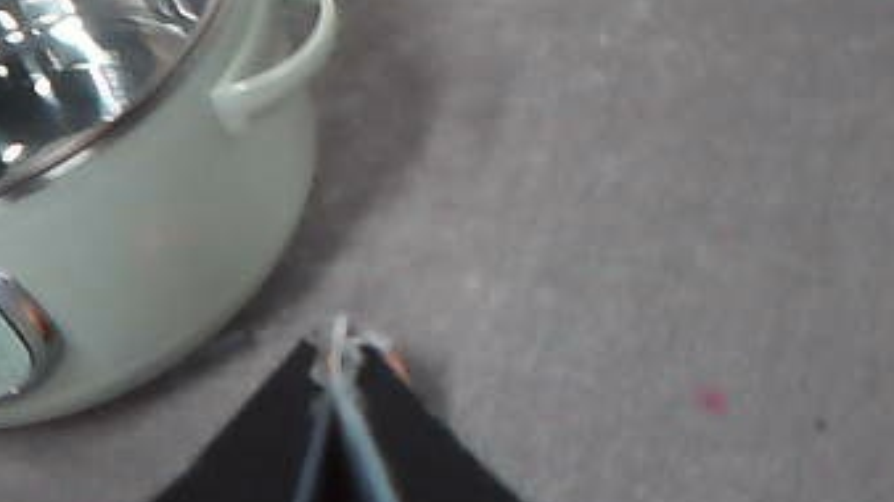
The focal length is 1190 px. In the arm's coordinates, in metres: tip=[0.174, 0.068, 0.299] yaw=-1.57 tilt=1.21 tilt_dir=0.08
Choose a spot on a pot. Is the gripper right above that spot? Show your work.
Pot: pixel (48, 207)
Spot straight below the gripper: below the picture
Gap right in the picture ≈ -0.131 m
Gap up in the picture ≈ 0.202 m
Picture right, in the arm's axes = (cos(yaw), sin(yaw)) = (cos(-1.57), sin(-1.57)) = (0.001, -1.000)
Picture up, in the arm's axes = (-sin(yaw), cos(yaw)) = (1.000, 0.001)
Move = gap right × picture right + gap up × picture up = -0.131 × (0.001, -1.000) + 0.202 × (1.000, 0.001) = (0.202, 0.131) m
New position = tip + move = (0.174, 0.068) + (0.202, 0.131) = (0.376, 0.199) m
Distance to move = √(0.202² + 0.131²) = 0.241 m
Lined up (within 0.02 m)? 0.241 ≥ 0.02, so no
